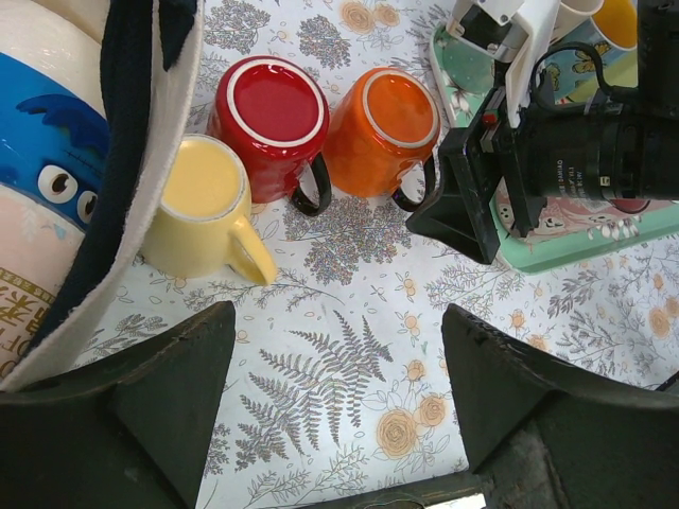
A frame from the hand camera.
Reading the image from its left edge, does the orange mug come later than the yellow cup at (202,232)?
yes

If the robot was trying to centre the yellow cup, did its aim overshoot to the right?
yes

